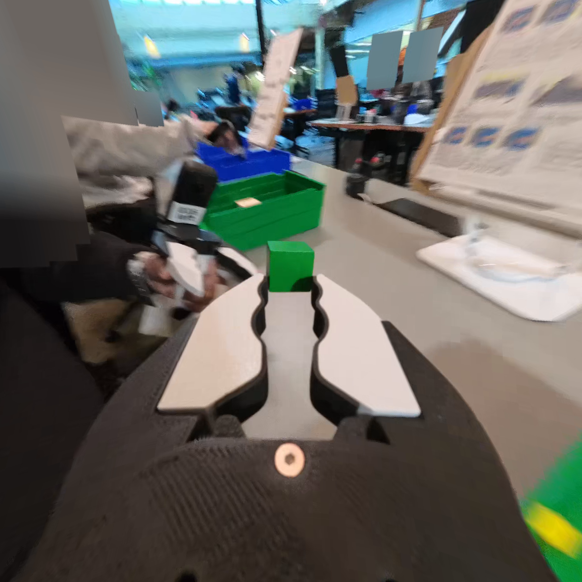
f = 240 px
Input: Give me the depth of pixel [284, 76].
Output: 106.0 cm
Input: how far away is pixel [97, 183] from the camera in this shot
Output: 82.1 cm
Input: I want to know how far pixel [565, 219] is from pixel [382, 277].
Output: 23.0 cm
Input: Estimate the real-world distance between pixel [284, 76] and pixel [429, 302].
Output: 118.8 cm
